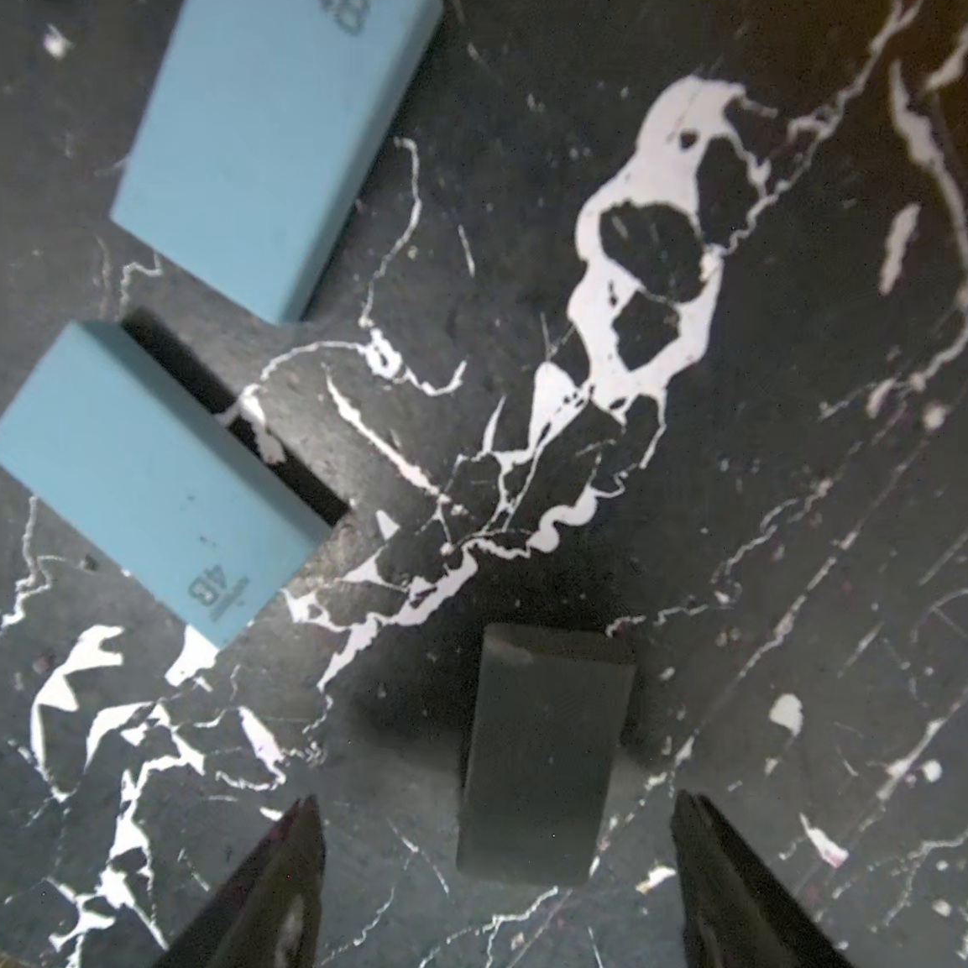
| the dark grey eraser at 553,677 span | 46 mm |
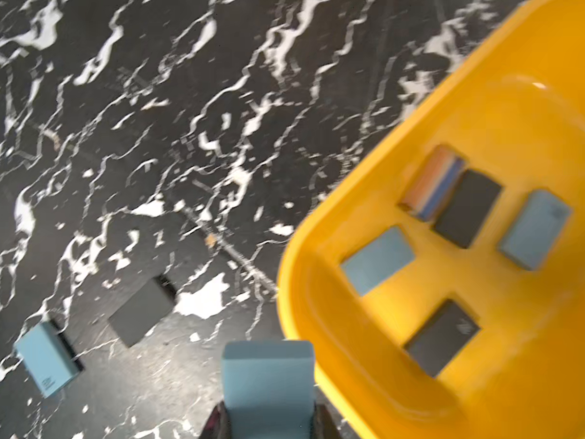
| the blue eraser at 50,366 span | 44 mm |
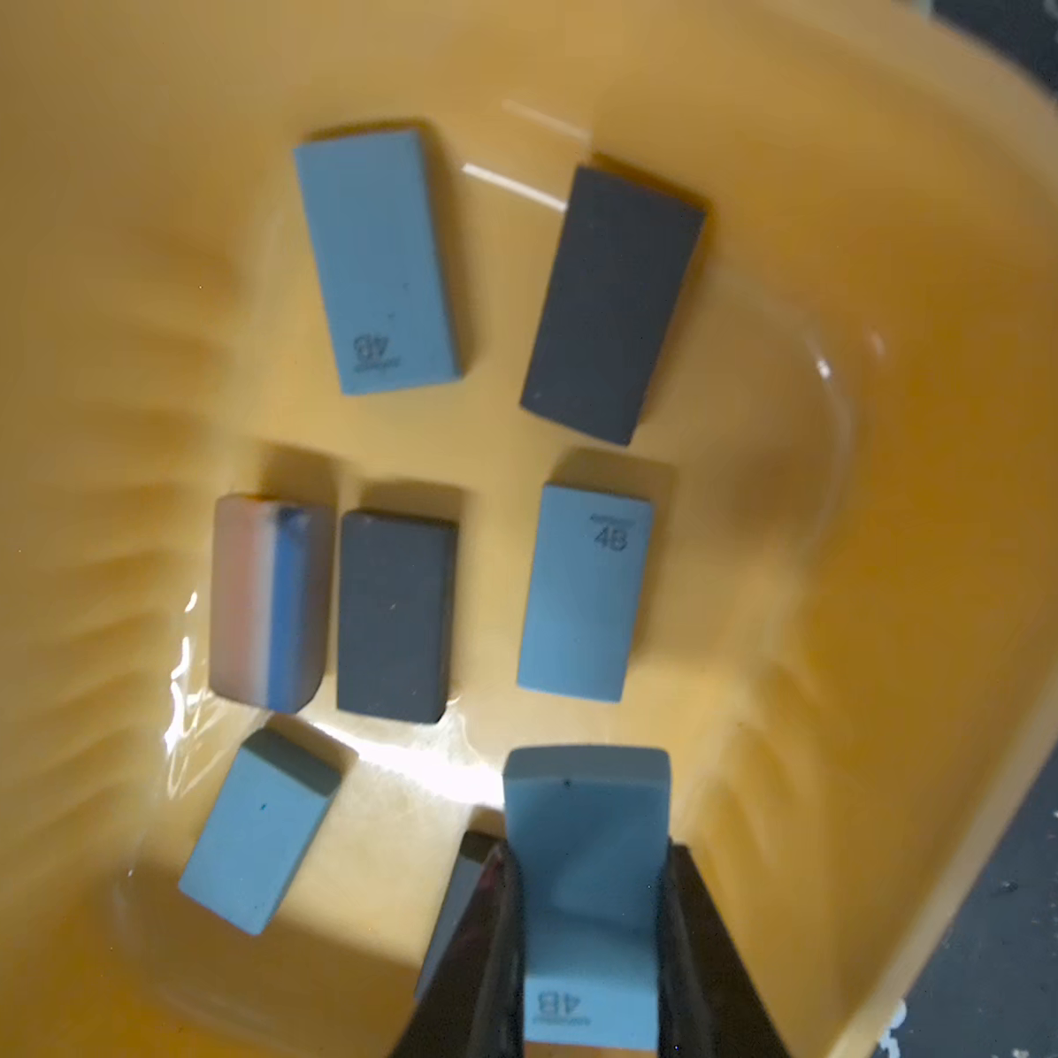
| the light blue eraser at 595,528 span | 44 mm |
